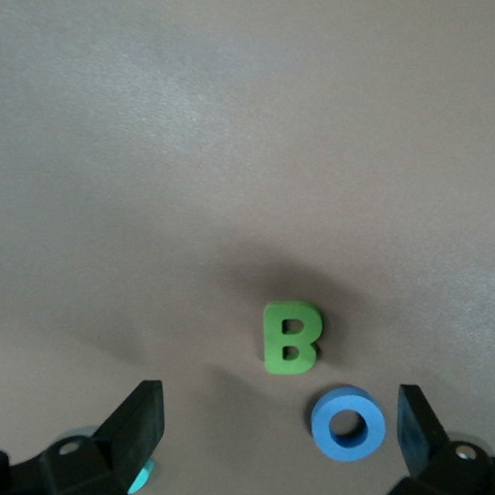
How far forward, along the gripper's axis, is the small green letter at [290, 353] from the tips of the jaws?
1.6 cm
